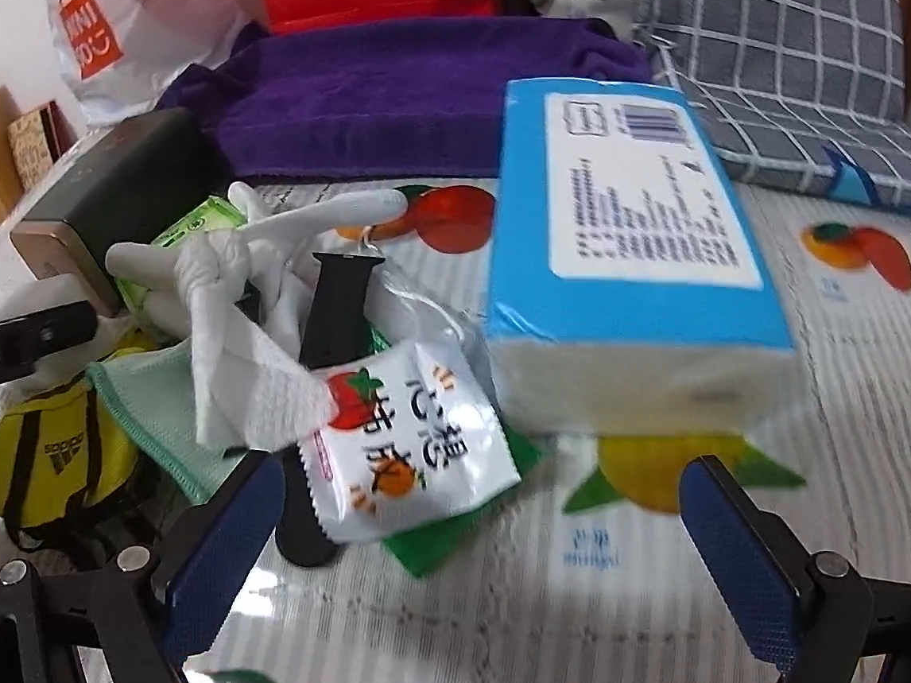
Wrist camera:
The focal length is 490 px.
Q1. To put the blue tissue pack @ 637,314 where the white snack packet @ 412,451 is, should it go right or left in the photo? Format: JSON
A1. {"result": "left"}

Q2. The white snack packet @ 412,451 stays where it is. Does the blue tissue pack @ 637,314 need to move up or down in the image to get there? Format: JSON
A2. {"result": "down"}

Q3. is a 100mm opening between the fingers too small for the white snack packet @ 412,451? Format: JSON
A3. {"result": false}

